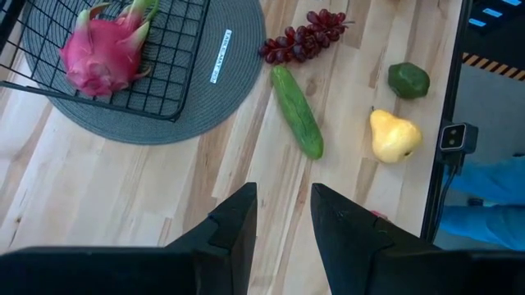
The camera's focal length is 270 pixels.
Where, right or left, would the yellow pear be in a left-right mirrored copy of the picture?
Answer:
Left.
Would a person facing the camera see the yellow pear to the right of the cucumber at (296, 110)?
Answer:
No.
If you're looking at the dragon fruit at (101, 50) in the image and want to look at the cucumber next, which way do you shift your gaze, left or right?
Answer:
Right.
Is the dragon fruit at (101, 50) lost if only the left half of the frame is kept?
Answer:
No.
Turn the image upside down: which of the yellow pear or the dragon fruit at (101, 50) would now appear higher?
Answer:
The yellow pear.
